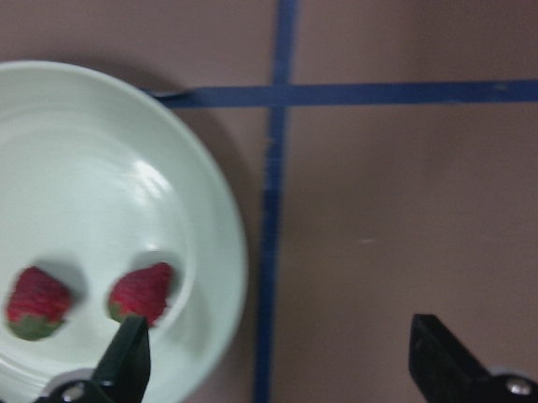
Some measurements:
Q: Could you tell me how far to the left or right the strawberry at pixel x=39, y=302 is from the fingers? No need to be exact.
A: 114 mm left.
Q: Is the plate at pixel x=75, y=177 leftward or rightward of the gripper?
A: Left.
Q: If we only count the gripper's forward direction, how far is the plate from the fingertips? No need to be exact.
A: Around 68 mm.
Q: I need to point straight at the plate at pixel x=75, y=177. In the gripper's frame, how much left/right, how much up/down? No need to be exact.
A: 99 mm left; 48 mm up.
